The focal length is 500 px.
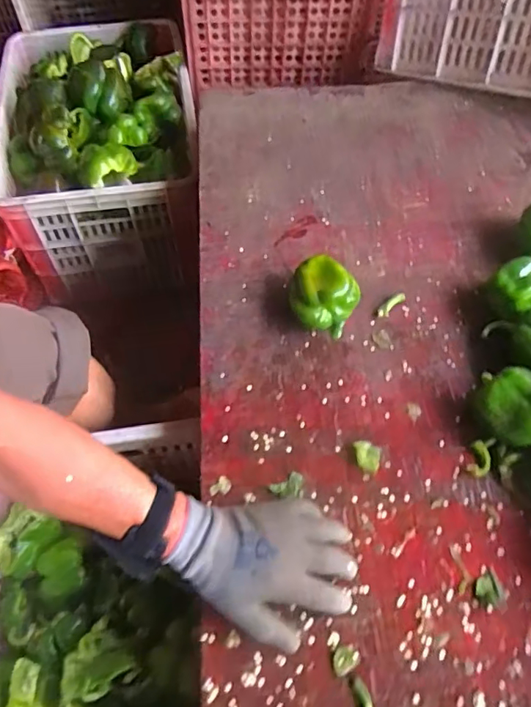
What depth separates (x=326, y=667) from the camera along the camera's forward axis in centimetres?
44.5

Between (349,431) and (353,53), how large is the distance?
2.542 feet

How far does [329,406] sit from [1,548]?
1.481 ft

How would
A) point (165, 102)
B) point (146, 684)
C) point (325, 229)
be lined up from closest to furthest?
point (146, 684)
point (325, 229)
point (165, 102)

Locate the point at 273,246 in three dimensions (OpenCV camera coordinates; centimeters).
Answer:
(1.1, -14.4, 67.4)

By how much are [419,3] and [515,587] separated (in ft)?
2.811

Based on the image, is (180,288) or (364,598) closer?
(364,598)

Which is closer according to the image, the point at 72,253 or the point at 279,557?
the point at 279,557

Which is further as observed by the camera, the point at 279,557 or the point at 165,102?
the point at 165,102

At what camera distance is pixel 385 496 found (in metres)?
0.517

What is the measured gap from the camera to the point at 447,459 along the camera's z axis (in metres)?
0.538

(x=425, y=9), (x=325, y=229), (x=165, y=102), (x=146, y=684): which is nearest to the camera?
(x=146, y=684)

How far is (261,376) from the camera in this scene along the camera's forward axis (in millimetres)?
587

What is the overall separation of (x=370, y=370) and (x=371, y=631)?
267 mm

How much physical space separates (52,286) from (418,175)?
0.713m

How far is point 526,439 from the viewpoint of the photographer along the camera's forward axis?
0.512 metres

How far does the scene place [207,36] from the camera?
960 mm

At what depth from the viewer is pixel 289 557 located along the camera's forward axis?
1.486ft

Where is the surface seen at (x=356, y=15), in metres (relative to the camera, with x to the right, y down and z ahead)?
(0.160, -0.603, 0.896)

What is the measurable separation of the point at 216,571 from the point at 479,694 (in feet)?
0.793

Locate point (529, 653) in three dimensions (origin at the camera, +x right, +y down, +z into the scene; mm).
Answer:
(228, 260, 450)

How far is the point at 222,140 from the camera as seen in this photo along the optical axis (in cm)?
76.7

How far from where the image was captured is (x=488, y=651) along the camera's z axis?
45.1cm
